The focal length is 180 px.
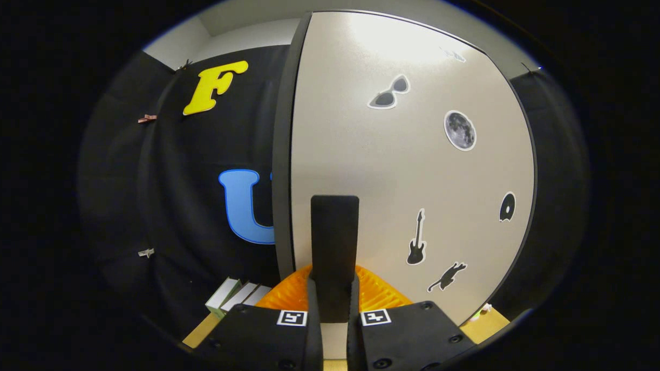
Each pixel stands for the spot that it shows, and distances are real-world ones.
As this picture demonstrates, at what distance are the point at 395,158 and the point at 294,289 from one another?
0.135 m

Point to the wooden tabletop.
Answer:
(201, 330)

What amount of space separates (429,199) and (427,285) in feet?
0.376

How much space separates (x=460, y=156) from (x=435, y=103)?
64 millimetres

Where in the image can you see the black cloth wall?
(163, 194)

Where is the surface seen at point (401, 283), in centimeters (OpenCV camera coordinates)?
(7.2, 11.5, 14.4)

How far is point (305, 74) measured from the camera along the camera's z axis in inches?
5.21

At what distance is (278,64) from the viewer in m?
0.586

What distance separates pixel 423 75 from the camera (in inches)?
5.13

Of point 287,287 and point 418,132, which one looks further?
point 418,132

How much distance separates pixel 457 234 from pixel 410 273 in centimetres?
6.6

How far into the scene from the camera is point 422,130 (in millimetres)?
134

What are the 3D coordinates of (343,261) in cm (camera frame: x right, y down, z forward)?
(0.8, 5.5, 10.2)

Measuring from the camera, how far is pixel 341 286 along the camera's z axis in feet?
0.333

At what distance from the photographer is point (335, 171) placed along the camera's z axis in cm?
13.7

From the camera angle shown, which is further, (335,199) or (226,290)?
(226,290)

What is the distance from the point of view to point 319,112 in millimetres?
135

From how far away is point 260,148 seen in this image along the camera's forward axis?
23.50 inches

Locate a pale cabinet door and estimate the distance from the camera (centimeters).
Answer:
[406,167], 13.7 centimeters

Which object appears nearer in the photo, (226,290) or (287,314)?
(287,314)
